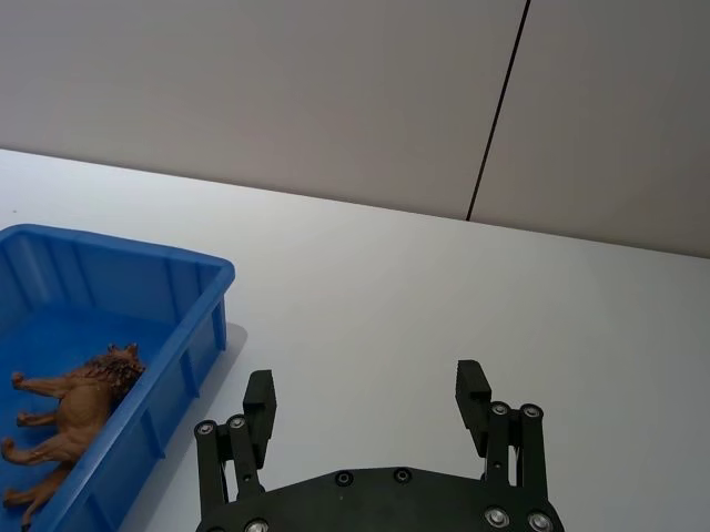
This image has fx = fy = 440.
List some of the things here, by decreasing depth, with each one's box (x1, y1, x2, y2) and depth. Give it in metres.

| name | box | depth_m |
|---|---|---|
| blue plastic bin | [0, 225, 235, 532] | 0.355 |
| brown lion figurine | [0, 344, 145, 531] | 0.263 |

